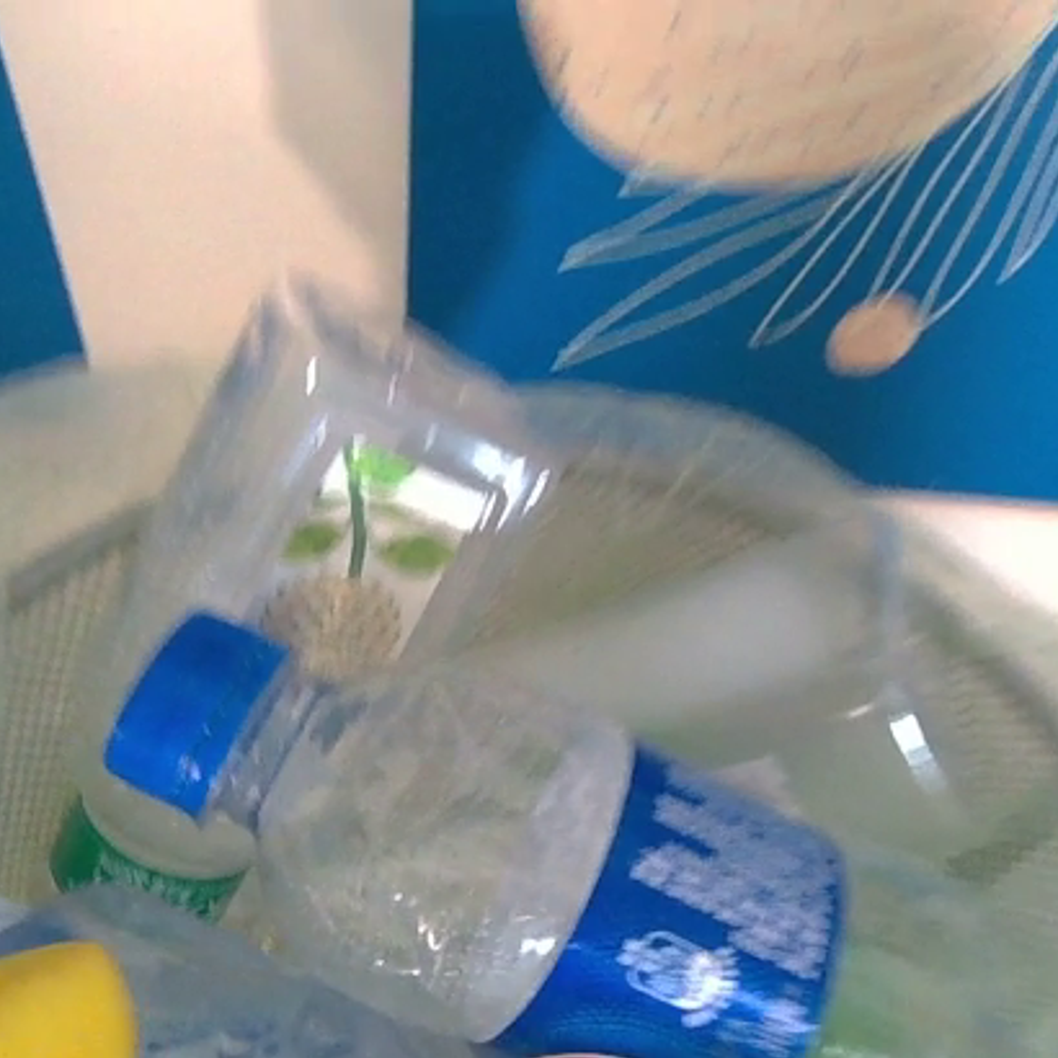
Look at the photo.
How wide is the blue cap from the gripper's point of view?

The estimated width of the blue cap is 1.7 cm.

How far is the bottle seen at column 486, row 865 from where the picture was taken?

From the viewpoint of this photo, the bottle seen at column 486, row 865 is 14.8 cm away.

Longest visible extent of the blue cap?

In the real world, the longest dimension of the blue cap is about 2.8 cm.

